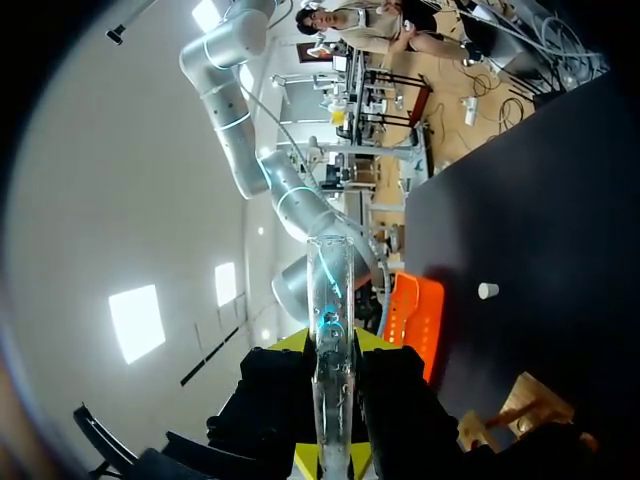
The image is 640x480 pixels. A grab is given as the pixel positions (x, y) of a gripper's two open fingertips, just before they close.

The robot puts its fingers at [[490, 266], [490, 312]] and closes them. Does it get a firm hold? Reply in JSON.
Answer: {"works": true}

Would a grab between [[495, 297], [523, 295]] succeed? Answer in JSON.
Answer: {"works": false, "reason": "finger_hits_object"}

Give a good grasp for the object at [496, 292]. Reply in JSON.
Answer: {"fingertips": [[491, 274], [492, 304]]}

